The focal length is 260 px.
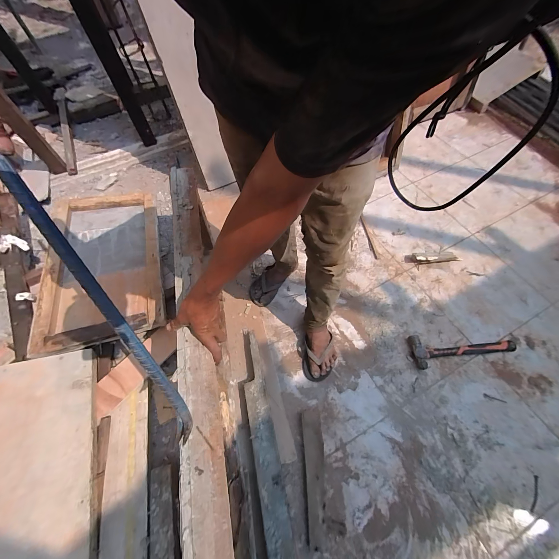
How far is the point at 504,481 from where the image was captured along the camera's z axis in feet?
2.544

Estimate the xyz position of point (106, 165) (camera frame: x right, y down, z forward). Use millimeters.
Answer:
(-1014, -671, 1507)

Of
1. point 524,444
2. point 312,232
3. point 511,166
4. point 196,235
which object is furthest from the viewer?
point 511,166

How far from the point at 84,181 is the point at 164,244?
0.720 meters

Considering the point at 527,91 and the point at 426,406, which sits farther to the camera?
the point at 527,91

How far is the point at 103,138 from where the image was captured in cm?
167.3

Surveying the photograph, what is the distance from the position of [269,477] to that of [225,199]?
1.256 metres

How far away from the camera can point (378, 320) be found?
3.330 feet

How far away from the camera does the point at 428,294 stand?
1.062 metres

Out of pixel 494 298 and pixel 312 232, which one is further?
pixel 494 298

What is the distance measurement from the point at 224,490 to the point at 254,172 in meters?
0.476

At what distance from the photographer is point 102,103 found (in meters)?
1.790

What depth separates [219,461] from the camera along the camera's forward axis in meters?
0.425

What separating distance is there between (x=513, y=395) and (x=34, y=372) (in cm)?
155.5

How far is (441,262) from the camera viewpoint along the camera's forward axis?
114.0 centimetres

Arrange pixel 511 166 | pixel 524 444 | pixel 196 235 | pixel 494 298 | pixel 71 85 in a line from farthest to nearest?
pixel 71 85
pixel 511 166
pixel 494 298
pixel 524 444
pixel 196 235

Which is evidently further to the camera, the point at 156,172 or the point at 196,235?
the point at 156,172

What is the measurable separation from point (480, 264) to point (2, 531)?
1696mm

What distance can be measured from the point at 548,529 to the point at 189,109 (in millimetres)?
1866

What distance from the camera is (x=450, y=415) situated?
2.826 ft

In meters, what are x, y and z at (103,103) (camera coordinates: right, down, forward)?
(-1.231, -1.229, 1.795)

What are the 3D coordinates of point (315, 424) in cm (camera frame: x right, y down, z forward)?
(11.6, 46.9, 82.8)

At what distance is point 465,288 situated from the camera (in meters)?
1.076
